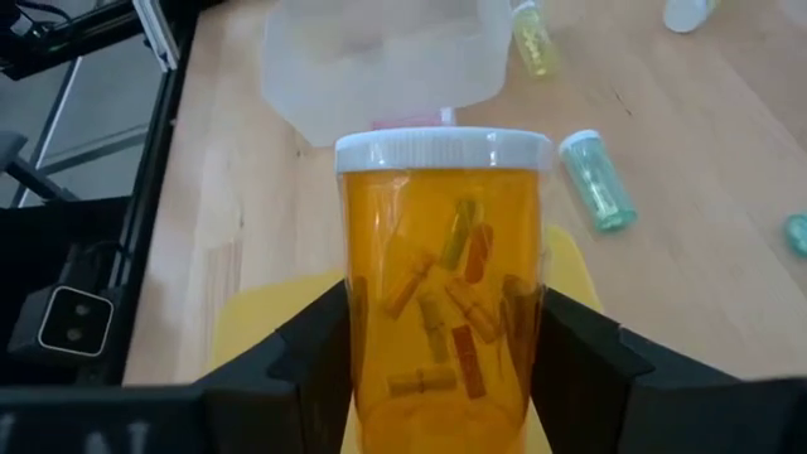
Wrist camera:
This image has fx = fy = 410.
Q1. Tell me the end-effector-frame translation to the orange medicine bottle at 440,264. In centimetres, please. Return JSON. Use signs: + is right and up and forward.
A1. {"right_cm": -0.4, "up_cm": 2.3, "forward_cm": -2.8}

